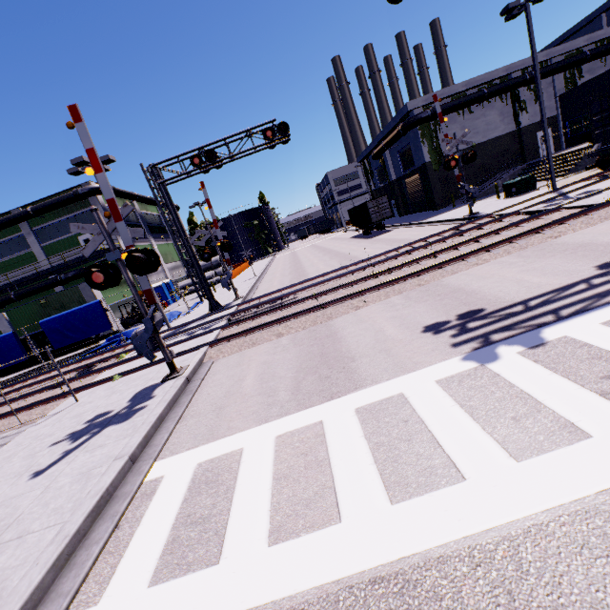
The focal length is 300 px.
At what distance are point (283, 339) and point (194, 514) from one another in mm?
6006

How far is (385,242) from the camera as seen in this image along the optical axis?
2391cm

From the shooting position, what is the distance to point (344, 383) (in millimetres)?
5938

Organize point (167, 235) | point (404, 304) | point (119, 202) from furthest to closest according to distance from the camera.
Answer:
point (167, 235), point (119, 202), point (404, 304)

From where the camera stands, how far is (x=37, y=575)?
3635 millimetres

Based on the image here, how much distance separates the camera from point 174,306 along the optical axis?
3316 cm

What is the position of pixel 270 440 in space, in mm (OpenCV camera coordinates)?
(-574, 2242, 5035)

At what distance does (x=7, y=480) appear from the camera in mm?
6387

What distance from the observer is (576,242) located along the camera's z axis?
8.97m

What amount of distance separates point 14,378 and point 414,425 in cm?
2618

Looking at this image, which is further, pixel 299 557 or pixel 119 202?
pixel 119 202

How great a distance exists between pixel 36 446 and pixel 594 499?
35.0ft

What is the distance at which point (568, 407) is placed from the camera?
144 inches

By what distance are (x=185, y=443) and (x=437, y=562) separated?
4757mm

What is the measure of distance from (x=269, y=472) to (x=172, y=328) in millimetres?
15030

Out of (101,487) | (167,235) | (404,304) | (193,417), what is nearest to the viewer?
(101,487)

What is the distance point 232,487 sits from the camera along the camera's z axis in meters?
4.32

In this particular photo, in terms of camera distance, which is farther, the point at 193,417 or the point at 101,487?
the point at 193,417

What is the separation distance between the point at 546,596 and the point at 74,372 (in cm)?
1888

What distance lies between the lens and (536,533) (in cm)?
257

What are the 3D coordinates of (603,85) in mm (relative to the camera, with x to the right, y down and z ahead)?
(25579, -18807, 26109)

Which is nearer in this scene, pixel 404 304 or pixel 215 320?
pixel 404 304

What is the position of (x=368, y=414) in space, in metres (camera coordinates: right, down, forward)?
(1.00, 1.72, 4.82)
